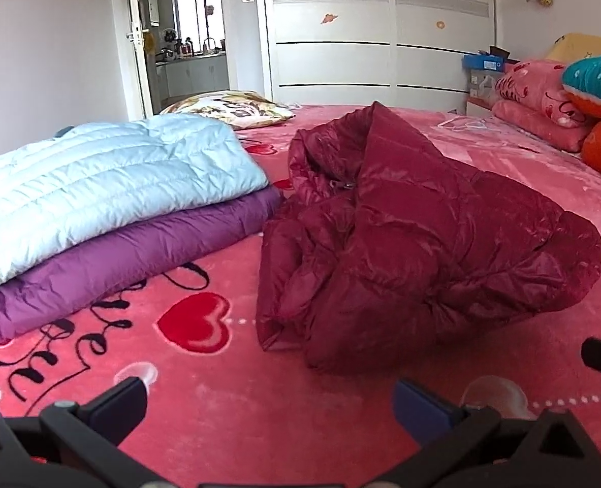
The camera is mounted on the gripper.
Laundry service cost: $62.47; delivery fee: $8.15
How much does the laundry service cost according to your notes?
$62.47

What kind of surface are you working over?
A bed with a pinkish-red cover

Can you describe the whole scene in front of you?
A crumpled dark red puffer garment lies on a bed with a heart-patterned cover, and light blue and purple quilted items are stacked to its left. Cushions sit towards the far side and the right, with white drawers behind the bed. An open doorway at the back leads to another room.

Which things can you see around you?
I can see a crumpled dark red puffer garment, folded light blue and purple quilted items, cushions, a bed and white drawers.

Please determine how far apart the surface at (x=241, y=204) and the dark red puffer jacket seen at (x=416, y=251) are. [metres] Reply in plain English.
About 0.270 meters.

